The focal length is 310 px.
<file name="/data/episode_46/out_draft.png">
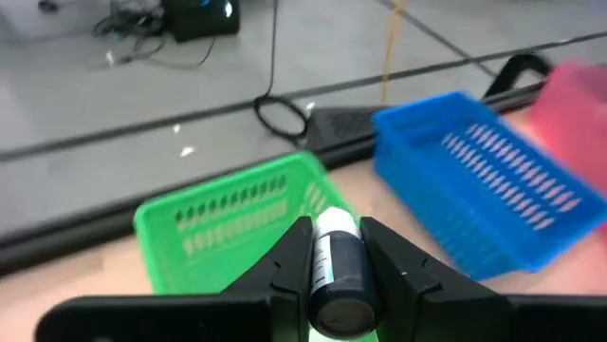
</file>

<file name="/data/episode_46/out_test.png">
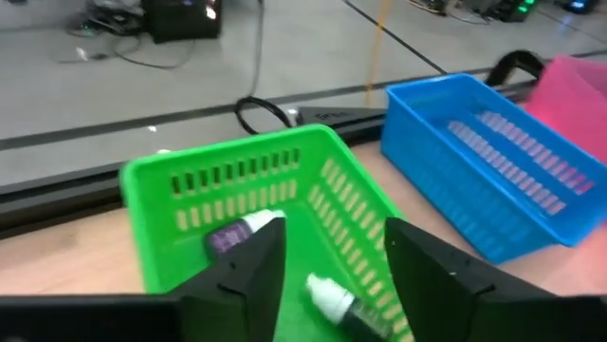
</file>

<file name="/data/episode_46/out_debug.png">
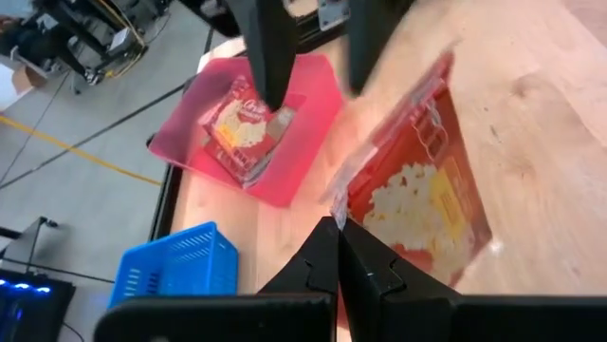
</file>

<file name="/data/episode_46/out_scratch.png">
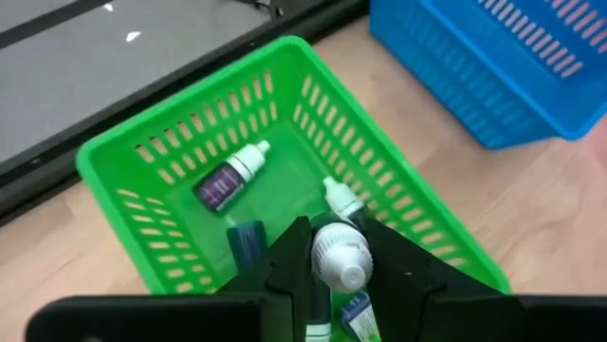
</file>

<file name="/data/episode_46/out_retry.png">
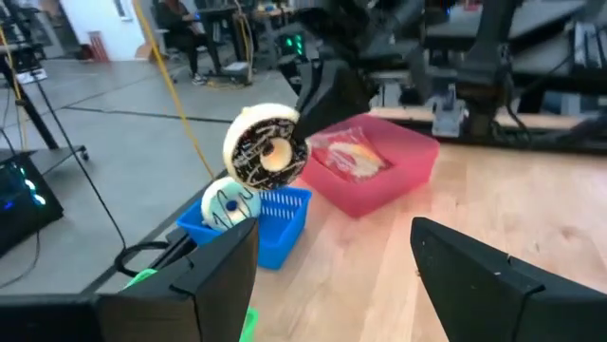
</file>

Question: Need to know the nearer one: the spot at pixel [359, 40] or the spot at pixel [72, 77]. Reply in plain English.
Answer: It looks like the spot at pixel [359, 40] is nearer.

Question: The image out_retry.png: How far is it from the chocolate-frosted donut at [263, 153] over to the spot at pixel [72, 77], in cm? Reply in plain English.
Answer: They're about 677.2 cm apart.

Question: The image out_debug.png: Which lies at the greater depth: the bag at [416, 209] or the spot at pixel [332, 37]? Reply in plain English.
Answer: The spot at pixel [332, 37] is farther.

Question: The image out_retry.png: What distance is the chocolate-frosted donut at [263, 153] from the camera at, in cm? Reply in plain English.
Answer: The chocolate-frosted donut at [263, 153] sits about 28.7 cm away.

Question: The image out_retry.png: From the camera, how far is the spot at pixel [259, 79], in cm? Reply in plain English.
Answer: 429.5 cm.

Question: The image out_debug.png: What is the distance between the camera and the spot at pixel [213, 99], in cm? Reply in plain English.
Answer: About 51.1 cm from the camera.

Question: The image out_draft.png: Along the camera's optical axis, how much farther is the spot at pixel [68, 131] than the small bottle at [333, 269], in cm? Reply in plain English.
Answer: Around 128.0 cm, I think.

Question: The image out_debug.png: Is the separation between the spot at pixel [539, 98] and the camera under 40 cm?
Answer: yes

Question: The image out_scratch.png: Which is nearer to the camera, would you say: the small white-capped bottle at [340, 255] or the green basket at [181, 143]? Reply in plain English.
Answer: I'd say the small white-capped bottle.

